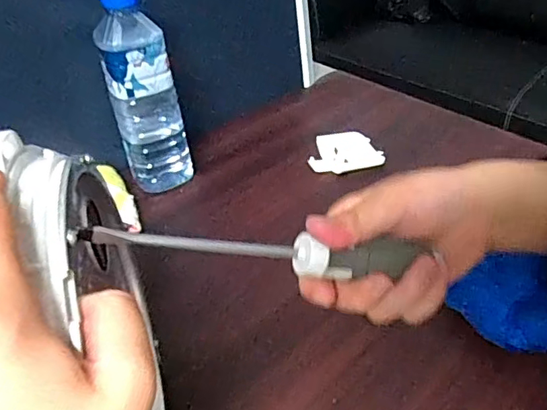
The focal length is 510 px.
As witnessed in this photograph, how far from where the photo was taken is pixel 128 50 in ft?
1.564

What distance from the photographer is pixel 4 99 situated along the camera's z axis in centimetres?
52.3

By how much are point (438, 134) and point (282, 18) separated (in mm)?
255

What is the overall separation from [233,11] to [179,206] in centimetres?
25.0

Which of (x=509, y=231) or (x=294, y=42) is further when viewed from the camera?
(x=294, y=42)

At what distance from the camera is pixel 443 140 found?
60.0 centimetres

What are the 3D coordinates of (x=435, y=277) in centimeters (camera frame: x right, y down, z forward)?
(8.7, 3.9, 26.7)

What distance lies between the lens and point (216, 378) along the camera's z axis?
386 millimetres

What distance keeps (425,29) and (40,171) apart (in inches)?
78.60

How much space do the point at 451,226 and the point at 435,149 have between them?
350 mm

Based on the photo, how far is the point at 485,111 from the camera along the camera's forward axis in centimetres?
140.7

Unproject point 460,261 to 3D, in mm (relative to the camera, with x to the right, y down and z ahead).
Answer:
(109, 33, 288)

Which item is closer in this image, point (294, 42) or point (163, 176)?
point (163, 176)

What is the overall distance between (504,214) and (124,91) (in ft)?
1.212

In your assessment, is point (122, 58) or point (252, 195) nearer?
point (122, 58)

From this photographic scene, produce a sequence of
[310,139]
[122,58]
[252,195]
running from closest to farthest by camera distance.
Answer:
[122,58] → [252,195] → [310,139]

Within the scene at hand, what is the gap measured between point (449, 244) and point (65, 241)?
0.192 metres

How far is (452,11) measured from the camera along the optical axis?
1.865 m

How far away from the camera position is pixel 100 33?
489mm

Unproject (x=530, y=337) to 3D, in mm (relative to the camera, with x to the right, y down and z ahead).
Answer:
(183, 95, 352)

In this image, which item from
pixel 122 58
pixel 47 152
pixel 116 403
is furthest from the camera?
pixel 122 58

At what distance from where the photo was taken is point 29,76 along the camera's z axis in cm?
53.0

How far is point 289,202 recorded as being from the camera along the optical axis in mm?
562
